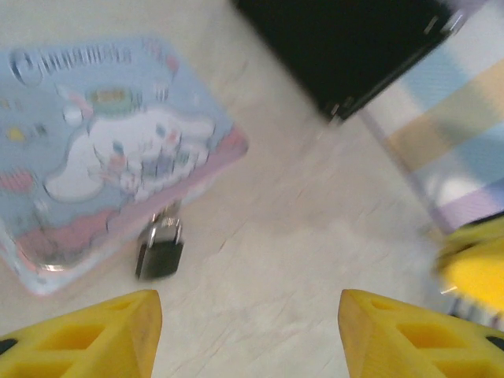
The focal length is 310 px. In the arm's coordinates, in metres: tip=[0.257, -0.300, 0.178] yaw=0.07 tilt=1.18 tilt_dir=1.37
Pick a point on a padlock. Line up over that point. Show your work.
Padlock: pixel (160, 250)
Going straight down, the gripper lands at: (115, 368)
Error right in the image ≈ 0.006 m
Error up in the image ≈ 0.072 m
Image right, in the arm's axes = (cos(yaw), sin(yaw)) = (cos(0.07), sin(0.07)) = (0.998, 0.070)
Image up, in the arm's axes = (-sin(yaw), cos(yaw)) = (-0.070, 0.998)
Move = error right × image right + error up × image up = 0.006 × (0.998, 0.070) + 0.072 × (-0.070, 0.998) = (0.001, 0.072) m
Target = tip + move = (0.257, -0.300) + (0.001, 0.072) = (0.258, -0.228) m
Length of the move = √(0.001² + 0.072²) = 0.072 m
Lined up before the move (within 0.02 m)? 0.072 ≥ 0.02, so no
